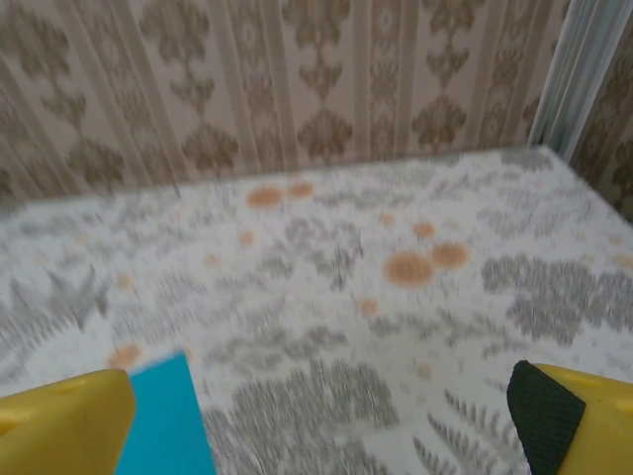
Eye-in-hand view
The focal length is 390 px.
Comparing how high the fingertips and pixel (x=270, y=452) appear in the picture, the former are higher.
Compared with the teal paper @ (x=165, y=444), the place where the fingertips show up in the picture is higher.
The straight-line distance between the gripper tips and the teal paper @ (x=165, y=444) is 20 cm.
